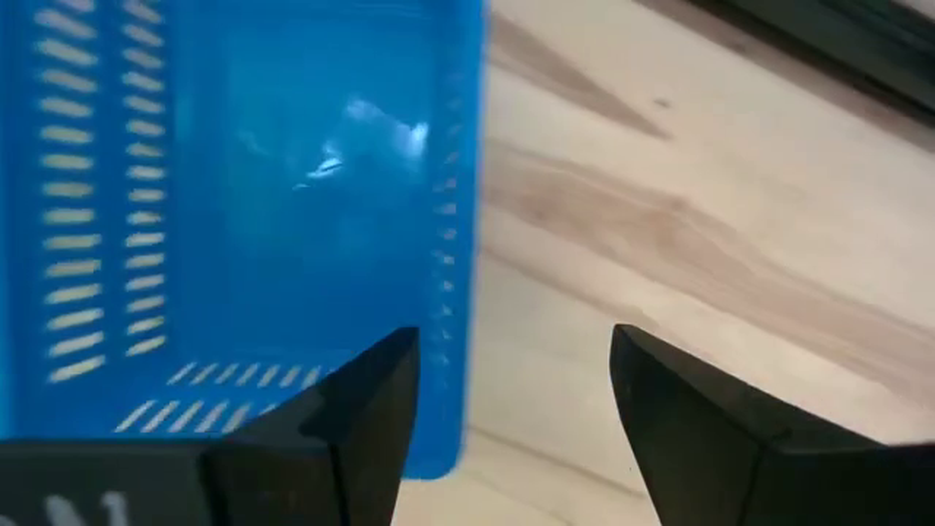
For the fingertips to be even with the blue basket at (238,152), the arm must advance 0.07 m.
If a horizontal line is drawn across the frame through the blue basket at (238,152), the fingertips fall below it.
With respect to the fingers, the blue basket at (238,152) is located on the left.
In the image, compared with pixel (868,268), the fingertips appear lower.
